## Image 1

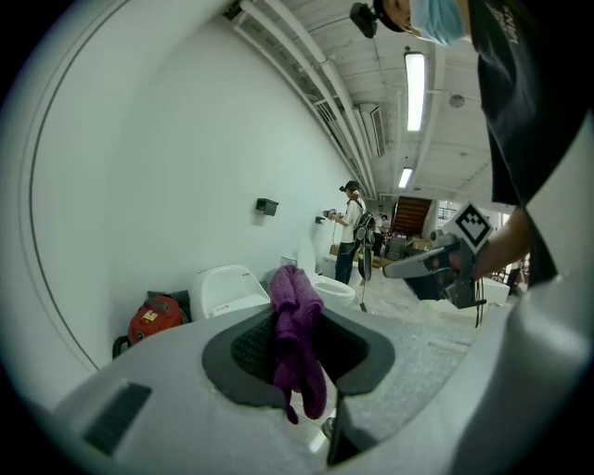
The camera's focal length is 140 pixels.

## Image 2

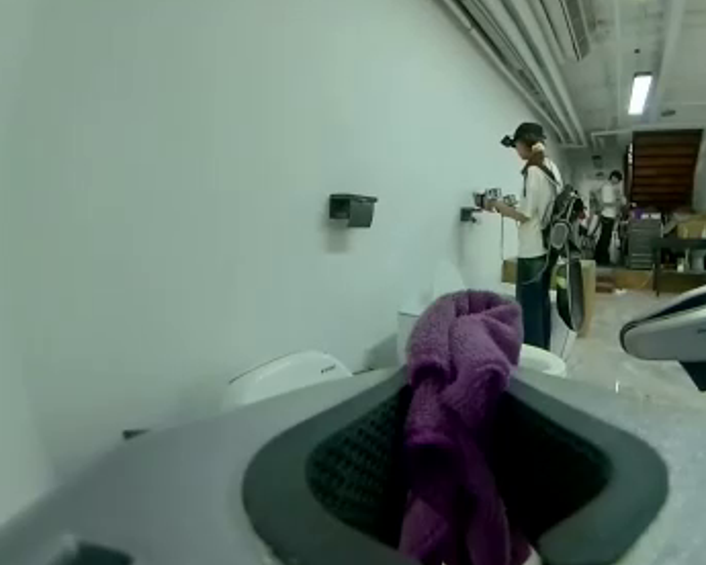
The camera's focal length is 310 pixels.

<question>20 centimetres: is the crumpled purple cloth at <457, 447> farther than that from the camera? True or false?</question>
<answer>false</answer>
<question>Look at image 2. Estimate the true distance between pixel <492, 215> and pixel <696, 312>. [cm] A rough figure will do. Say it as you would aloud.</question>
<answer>two hundred forty-seven centimetres</answer>
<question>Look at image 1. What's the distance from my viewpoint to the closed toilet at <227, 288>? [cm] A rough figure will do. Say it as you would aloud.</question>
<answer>seventy-two centimetres</answer>
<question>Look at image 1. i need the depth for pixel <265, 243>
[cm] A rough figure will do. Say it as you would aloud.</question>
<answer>one hundred thirty-six centimetres</answer>
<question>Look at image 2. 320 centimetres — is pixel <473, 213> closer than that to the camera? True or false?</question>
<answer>true</answer>
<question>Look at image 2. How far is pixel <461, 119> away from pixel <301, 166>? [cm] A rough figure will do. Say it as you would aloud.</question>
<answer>one hundred thirty-three centimetres</answer>
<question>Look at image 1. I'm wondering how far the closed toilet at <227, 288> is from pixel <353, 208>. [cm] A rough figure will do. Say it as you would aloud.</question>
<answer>one hundred fifty-six centimetres</answer>
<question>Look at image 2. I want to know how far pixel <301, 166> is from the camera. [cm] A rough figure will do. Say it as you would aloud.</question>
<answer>one hundred fifteen centimetres</answer>
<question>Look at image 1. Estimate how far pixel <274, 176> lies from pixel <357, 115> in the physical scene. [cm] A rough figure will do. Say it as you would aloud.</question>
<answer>one hundred fifty-seven centimetres</answer>
